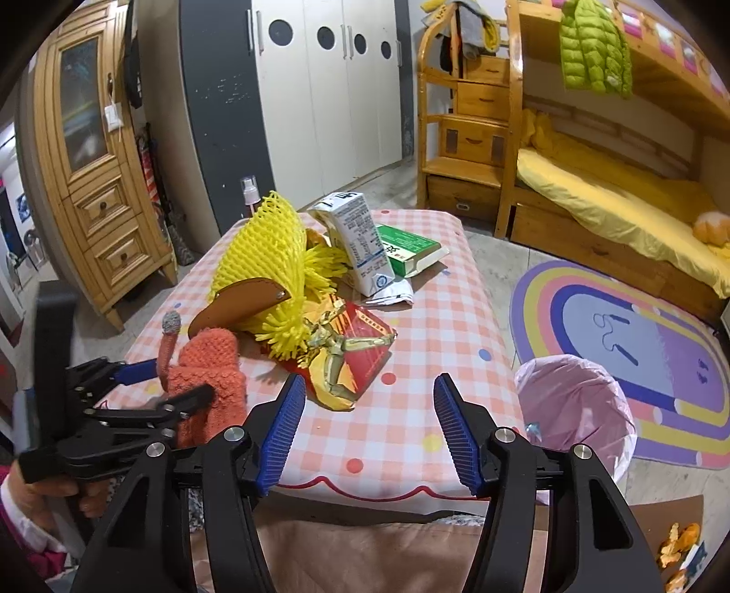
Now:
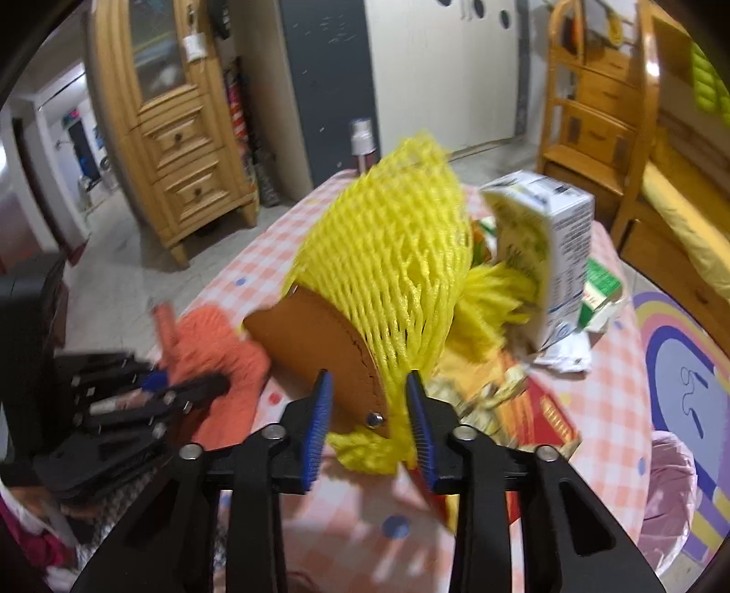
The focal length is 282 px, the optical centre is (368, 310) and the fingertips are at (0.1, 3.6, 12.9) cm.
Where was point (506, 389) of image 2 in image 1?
[333, 312]
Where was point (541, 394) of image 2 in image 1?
[356, 310]
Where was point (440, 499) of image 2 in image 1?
[309, 383]
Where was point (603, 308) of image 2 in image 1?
[413, 260]
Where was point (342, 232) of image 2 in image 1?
[239, 252]
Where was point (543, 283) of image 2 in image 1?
[346, 249]
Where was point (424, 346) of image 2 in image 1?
[291, 301]
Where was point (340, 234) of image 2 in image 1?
[238, 254]
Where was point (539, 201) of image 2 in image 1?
[328, 205]
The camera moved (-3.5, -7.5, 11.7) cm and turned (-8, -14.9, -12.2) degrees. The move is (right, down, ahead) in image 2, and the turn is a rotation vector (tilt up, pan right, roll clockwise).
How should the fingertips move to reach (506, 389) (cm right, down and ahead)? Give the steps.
Match in image 1: (333, 312)
Lens distortion: too large to triangulate
Estimated depth ~ 13.3 cm
Right of the camera ~ 7.3 cm
Down from the camera ~ 4.2 cm
From the fingertips = (right, down, depth) - fingertips = (7.3, 4.2, 13.3) - (0.1, 3.6, 12.9) = (7.2, 0.6, 0.4) cm
If I closed now, would that point be between the fingertips? no
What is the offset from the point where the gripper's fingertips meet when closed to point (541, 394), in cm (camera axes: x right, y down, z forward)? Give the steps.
Match in image 1: (356, 310)
Lens distortion: too large to triangulate
Estimated depth ~ 12.5 cm
Right of the camera ~ 9.2 cm
Down from the camera ~ 4.5 cm
From the fingertips = (right, down, depth) - fingertips = (9.2, 4.5, 12.5) - (0.1, 3.6, 12.9) = (9.1, 0.9, -0.4) cm
If I closed now, would that point be between the fingertips? no
